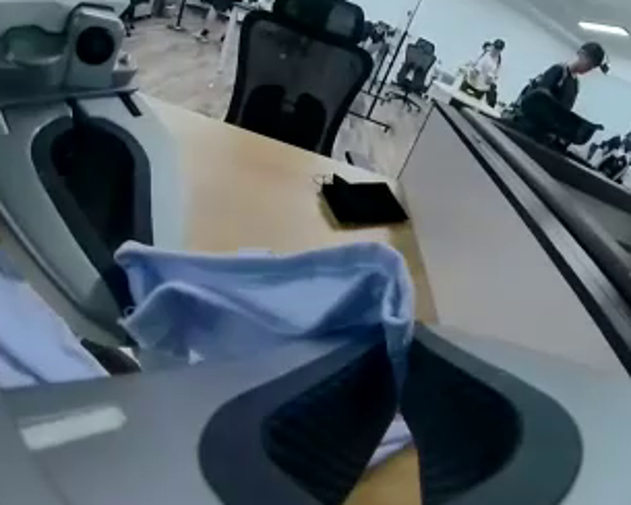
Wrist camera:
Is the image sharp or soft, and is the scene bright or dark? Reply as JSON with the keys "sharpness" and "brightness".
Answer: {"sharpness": "soft", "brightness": "bright"}
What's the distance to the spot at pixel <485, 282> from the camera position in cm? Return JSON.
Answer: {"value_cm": 40.5}
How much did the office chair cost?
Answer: Can't tell from the photo.
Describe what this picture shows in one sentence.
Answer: A gripper holds a piece of light blue cloth over a wooden desk in an office, with a black item on the desk, an office chair behind it and people in the background.
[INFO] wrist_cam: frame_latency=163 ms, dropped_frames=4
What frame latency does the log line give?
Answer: 163 ms
